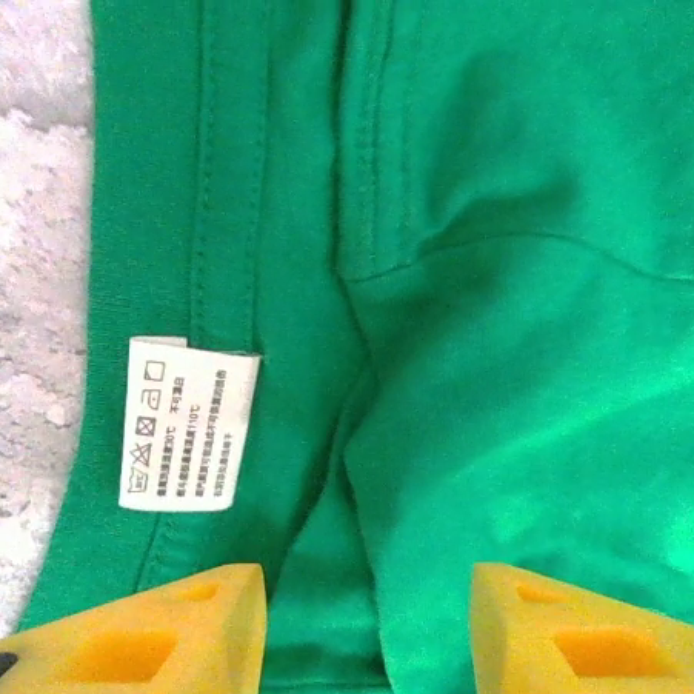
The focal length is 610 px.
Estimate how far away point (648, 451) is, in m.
0.135
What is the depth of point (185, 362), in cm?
10.3
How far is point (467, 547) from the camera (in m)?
0.128
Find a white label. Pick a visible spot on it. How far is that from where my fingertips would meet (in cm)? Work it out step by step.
Where the fingertips would meet: at (366, 597), depth ≈ 9.3 cm
White label: at (188, 400), depth ≈ 10.5 cm
Ahead = object depth - fingertip depth = 10.5 - 9.3 = 1.2 cm
Right of the fingertips ≈ -3.1 cm
Down from the fingertips ≈ -3.0 cm
Straight-line distance = sqrt(ahead^2 + right^2 + down^2) = sqrt(1.2^2 + (-3.1)^2 + (-3.0)^2) = 4.5 cm
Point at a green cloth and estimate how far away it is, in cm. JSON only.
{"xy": [520, 242], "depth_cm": 11.1}
